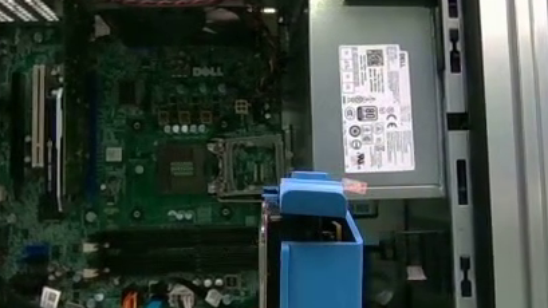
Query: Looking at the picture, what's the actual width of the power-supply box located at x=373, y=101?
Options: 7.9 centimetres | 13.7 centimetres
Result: 7.9 centimetres
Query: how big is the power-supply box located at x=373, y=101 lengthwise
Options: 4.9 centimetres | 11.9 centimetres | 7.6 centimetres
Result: 11.9 centimetres
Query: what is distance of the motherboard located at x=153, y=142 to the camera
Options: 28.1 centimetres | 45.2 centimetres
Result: 45.2 centimetres
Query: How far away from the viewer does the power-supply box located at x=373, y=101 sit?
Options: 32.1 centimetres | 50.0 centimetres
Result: 32.1 centimetres
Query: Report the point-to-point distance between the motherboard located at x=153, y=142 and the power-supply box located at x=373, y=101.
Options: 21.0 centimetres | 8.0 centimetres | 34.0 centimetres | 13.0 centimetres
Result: 21.0 centimetres
